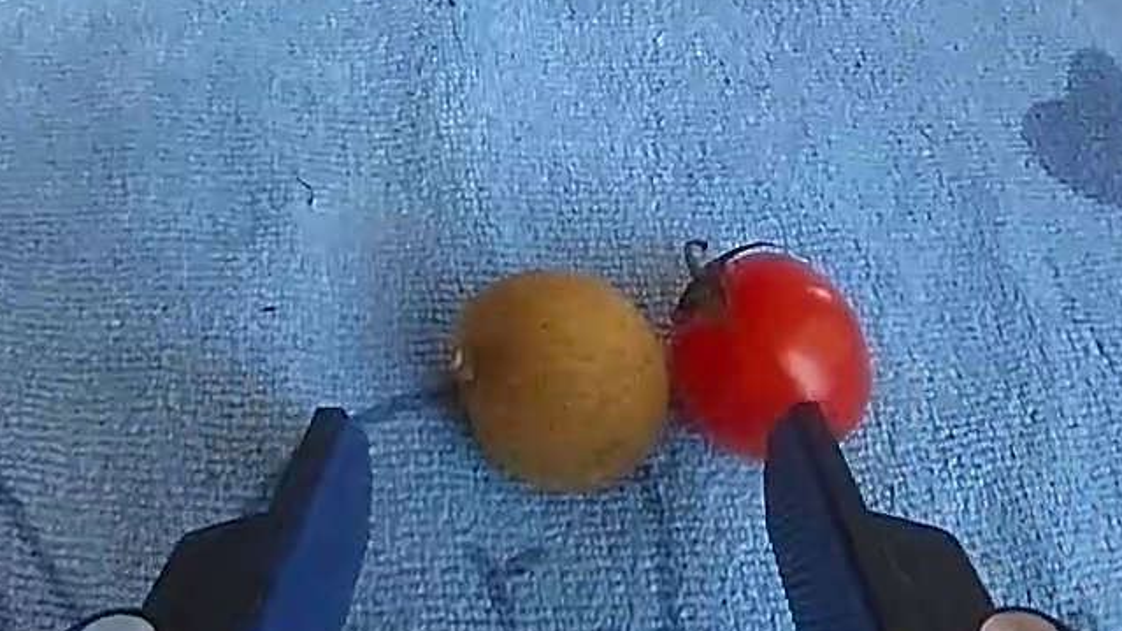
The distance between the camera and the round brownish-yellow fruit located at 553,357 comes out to 5 inches.
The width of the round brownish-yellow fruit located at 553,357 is 1 inch.
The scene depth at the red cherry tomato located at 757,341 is 5 inches.
